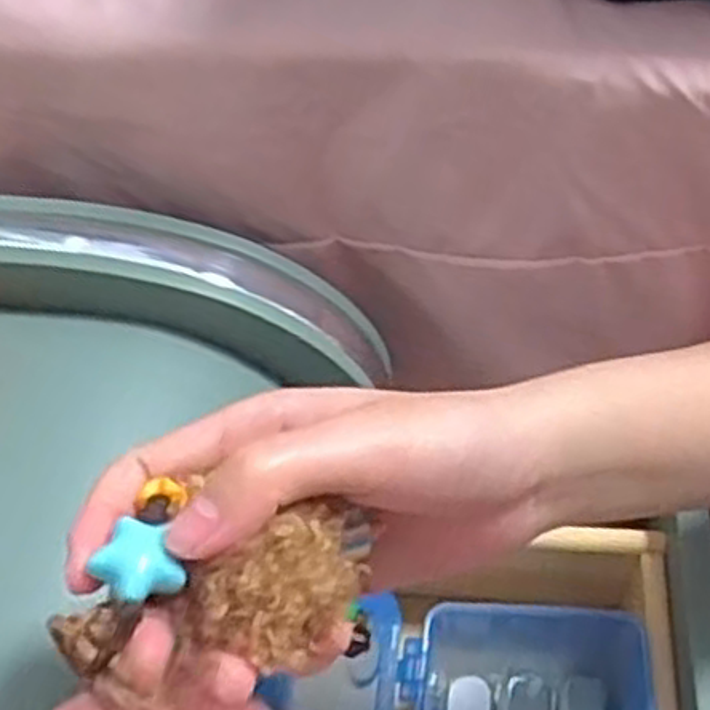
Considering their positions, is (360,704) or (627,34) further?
(360,704)

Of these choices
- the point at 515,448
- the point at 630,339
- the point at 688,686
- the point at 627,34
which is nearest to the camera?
the point at 515,448

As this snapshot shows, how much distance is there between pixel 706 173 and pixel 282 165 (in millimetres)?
184

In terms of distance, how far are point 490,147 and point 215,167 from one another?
0.391 feet

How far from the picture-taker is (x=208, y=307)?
403mm

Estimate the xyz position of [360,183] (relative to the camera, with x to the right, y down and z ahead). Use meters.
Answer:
(0.002, -0.075, 0.420)

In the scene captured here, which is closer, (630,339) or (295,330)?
(295,330)

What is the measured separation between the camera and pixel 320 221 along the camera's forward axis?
0.443 meters

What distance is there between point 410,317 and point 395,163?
9.2cm

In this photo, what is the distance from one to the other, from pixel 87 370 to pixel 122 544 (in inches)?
6.62

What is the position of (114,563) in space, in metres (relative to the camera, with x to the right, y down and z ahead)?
(-0.053, 0.045, 0.243)

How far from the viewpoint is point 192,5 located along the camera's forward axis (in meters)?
0.378

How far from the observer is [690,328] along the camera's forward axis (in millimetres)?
472

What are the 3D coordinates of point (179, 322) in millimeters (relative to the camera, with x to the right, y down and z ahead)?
(-69, -15, 410)

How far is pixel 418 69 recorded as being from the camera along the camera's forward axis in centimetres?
37.1

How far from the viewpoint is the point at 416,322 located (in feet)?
1.561

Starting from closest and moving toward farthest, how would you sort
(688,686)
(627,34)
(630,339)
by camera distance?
(627,34), (688,686), (630,339)

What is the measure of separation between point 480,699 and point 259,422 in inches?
9.69

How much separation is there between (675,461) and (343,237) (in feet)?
0.661

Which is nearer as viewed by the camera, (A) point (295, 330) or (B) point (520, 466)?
(B) point (520, 466)

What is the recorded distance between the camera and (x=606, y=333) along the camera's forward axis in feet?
1.546

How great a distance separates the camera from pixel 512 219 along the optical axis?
16.58 inches

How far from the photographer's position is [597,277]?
1.453ft
